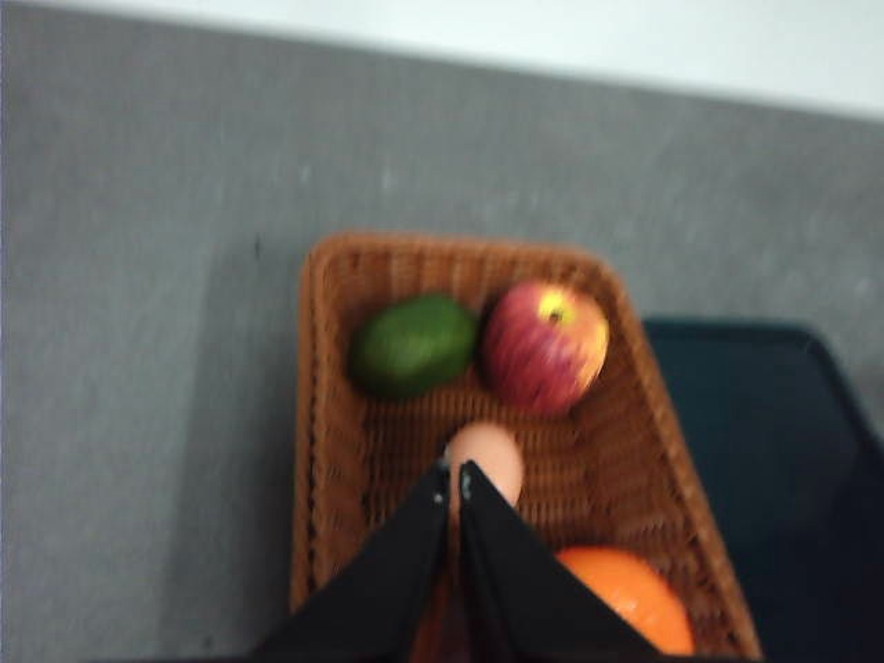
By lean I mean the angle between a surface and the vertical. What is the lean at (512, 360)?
17°

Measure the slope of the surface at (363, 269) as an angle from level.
64°

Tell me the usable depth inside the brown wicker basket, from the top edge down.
54mm

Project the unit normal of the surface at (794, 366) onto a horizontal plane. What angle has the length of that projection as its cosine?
90°

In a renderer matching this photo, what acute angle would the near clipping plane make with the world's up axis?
52°

